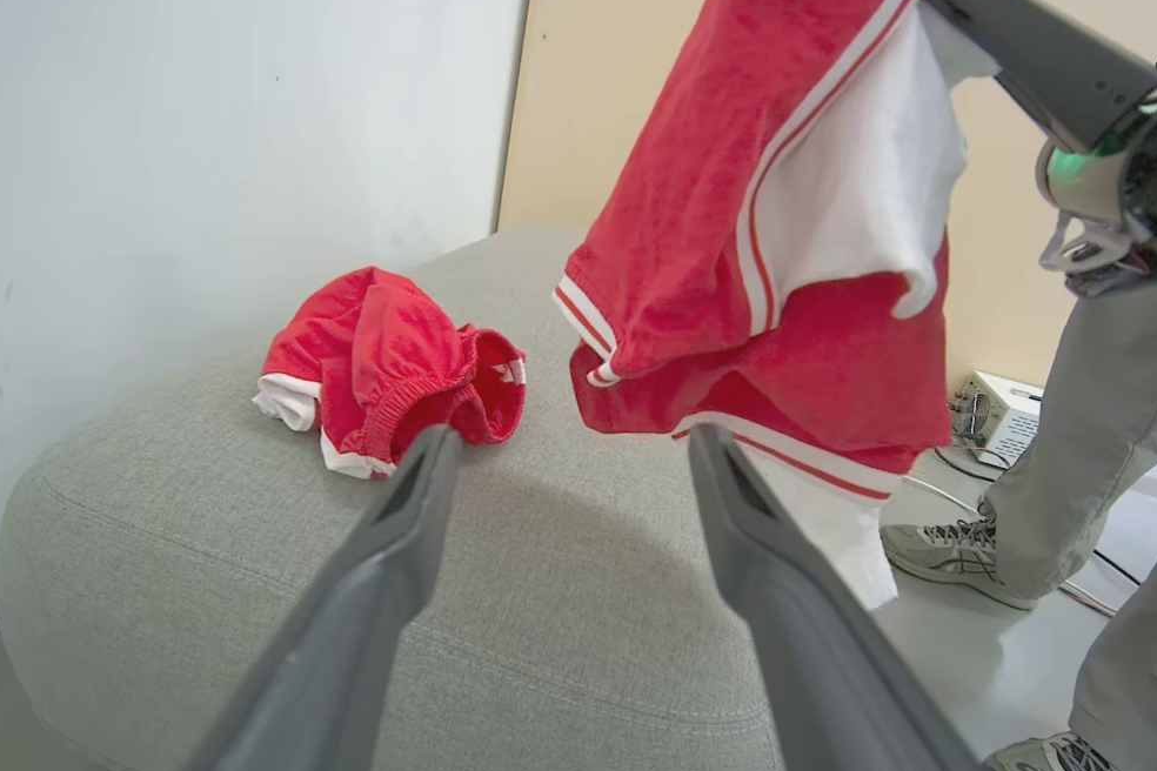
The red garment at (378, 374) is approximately 161 mm in width.
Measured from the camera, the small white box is 1405 mm away.
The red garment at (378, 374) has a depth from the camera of 337 mm.
